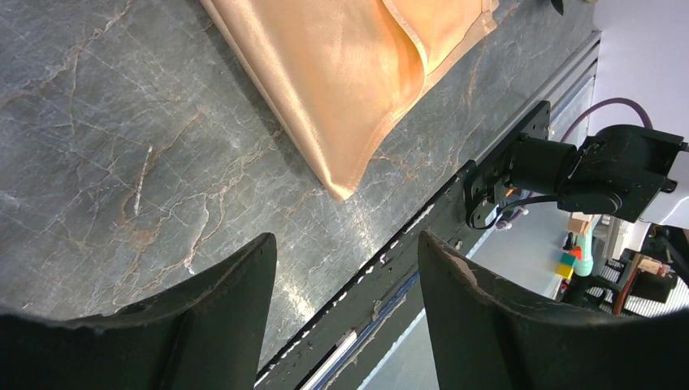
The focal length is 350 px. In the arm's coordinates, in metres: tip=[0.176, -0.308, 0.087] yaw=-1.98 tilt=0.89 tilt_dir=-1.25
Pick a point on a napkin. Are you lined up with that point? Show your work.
Napkin: at (348, 73)
Spot straight below the gripper: (253, 195)
Offset right in the picture ≈ 0.068 m
Offset up in the picture ≈ 0.067 m
Picture right, in the arm's axes = (cos(yaw), sin(yaw)) = (cos(-1.98), sin(-1.98)) = (-0.398, -0.917)
Picture up, in the arm's axes = (-sin(yaw), cos(yaw)) = (0.917, -0.398)
Move = offset right × picture right + offset up × picture up = 0.068 × (-0.398, -0.917) + 0.067 × (0.917, -0.398) = (0.034, -0.089) m
Goal = tip + move = (0.176, -0.308) + (0.034, -0.089) = (0.210, -0.397) m
Length of the move = √(0.034² + (-0.089)²) = 0.095 m
Lined up (within 0.02 m)? 0.095 ≥ 0.02, so no
